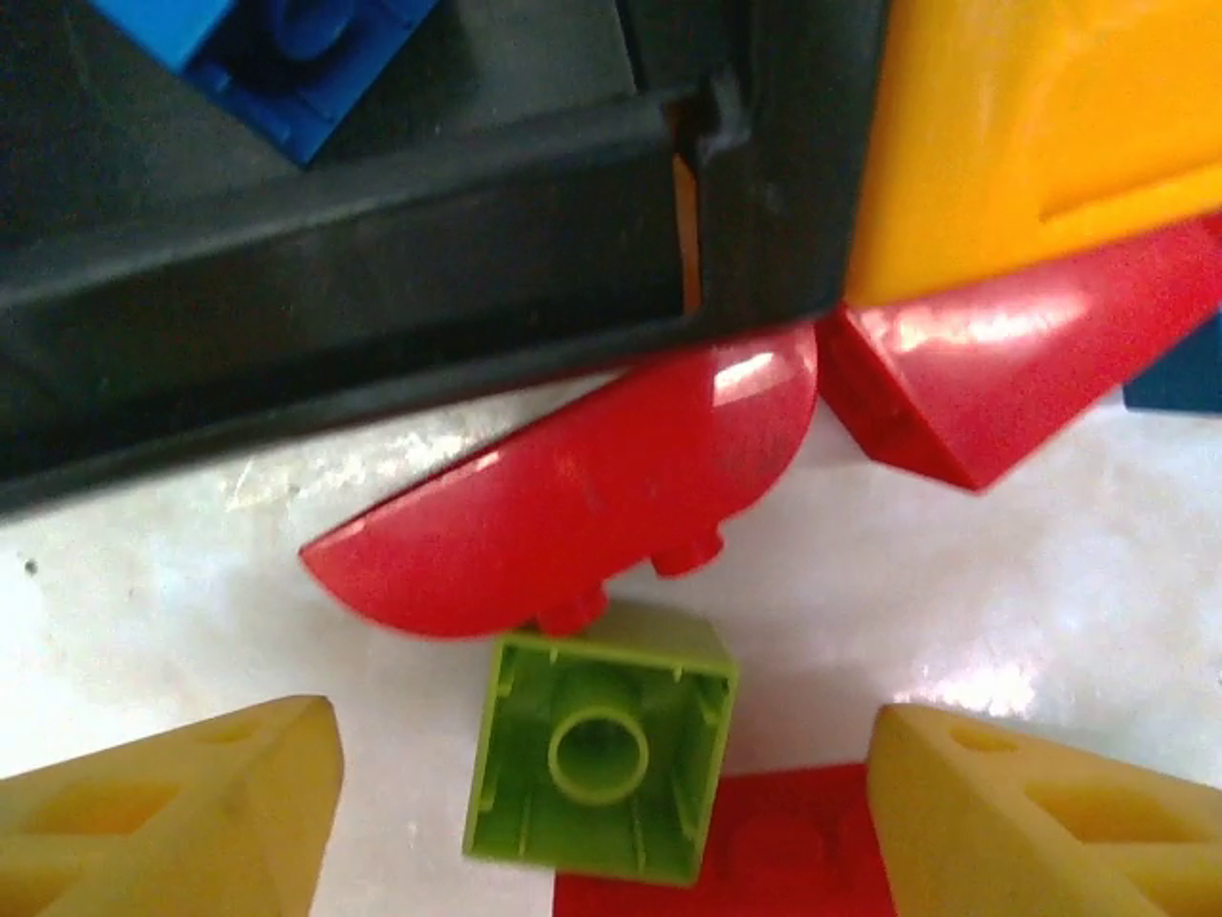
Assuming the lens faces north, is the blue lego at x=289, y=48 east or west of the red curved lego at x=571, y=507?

west

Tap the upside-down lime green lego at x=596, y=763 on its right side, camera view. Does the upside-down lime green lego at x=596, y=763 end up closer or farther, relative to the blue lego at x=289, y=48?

closer

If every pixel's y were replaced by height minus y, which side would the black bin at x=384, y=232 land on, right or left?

left

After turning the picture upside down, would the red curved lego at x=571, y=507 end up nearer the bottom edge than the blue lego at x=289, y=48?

no

